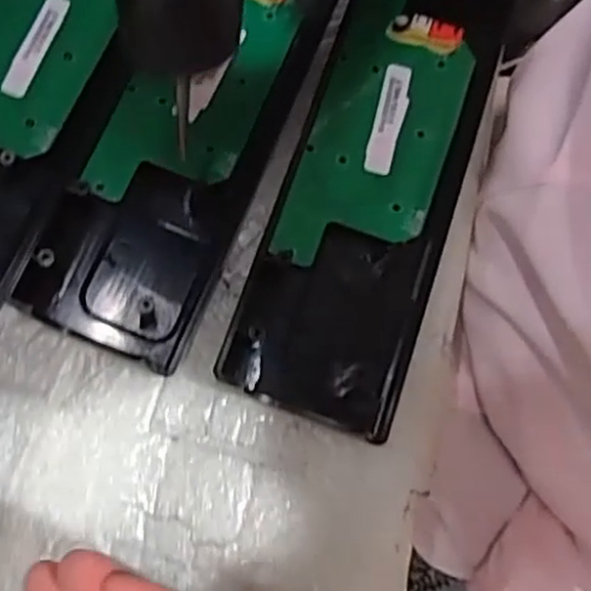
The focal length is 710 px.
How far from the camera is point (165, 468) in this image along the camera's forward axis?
26.3 cm

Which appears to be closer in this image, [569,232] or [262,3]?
[569,232]

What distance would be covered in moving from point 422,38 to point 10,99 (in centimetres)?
17.3

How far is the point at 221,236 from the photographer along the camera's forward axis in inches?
11.32

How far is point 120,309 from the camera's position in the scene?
0.268 meters

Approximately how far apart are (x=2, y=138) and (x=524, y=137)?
0.209m

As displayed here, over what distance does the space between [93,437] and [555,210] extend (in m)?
0.185

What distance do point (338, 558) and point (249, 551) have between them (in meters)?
0.033

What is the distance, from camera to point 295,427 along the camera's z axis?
0.903ft

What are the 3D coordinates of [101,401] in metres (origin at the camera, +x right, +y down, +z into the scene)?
(-0.074, 0.040, 0.261)

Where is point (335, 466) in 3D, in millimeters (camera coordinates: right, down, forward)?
(13, 64, 275)

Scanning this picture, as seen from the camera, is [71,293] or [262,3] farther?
[262,3]

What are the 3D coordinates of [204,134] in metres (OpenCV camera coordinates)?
(-0.038, -0.066, 0.283)

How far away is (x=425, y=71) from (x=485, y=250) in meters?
0.079

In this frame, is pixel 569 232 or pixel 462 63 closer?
pixel 569 232

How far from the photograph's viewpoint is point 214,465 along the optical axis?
0.875ft

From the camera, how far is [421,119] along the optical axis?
30.2 cm

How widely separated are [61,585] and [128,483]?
2.78 inches

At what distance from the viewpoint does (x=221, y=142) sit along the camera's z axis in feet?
0.930

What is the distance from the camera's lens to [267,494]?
0.879 ft

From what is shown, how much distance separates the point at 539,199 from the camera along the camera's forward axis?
272mm
